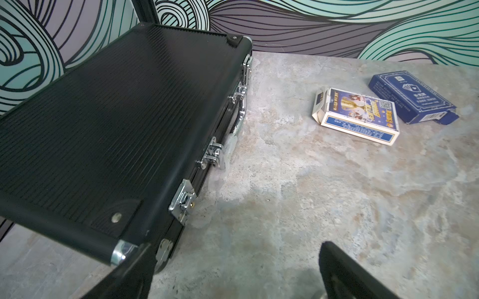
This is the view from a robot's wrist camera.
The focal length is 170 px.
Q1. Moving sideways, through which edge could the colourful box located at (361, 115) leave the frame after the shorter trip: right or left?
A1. right

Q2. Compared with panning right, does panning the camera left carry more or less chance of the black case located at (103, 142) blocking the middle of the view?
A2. more

